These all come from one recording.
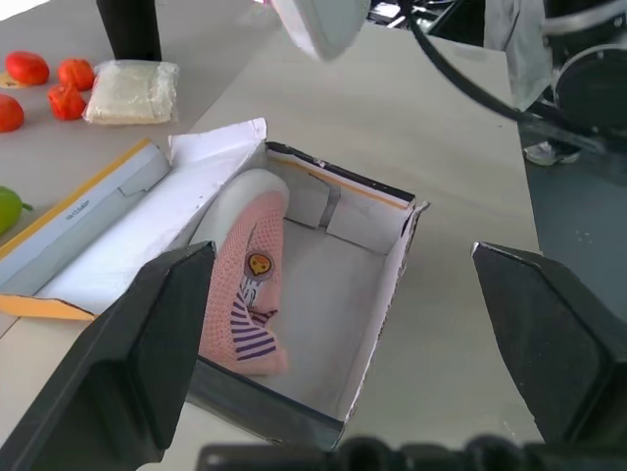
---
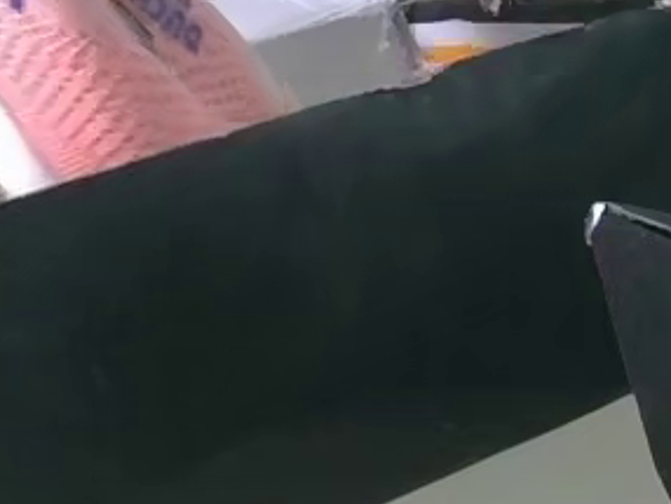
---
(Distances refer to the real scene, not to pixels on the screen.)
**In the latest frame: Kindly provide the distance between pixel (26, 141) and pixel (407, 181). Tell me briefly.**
Looks like 89 millimeters.

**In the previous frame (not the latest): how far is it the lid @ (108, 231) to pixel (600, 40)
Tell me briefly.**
Estimated: 361 millimeters.

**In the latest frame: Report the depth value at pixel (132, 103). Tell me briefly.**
Approximately 190 millimeters.

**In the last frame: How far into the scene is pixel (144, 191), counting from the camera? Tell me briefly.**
The depth is 148 millimeters.

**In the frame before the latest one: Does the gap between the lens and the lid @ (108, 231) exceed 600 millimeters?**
No.

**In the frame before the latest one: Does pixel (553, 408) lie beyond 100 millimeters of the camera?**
No.

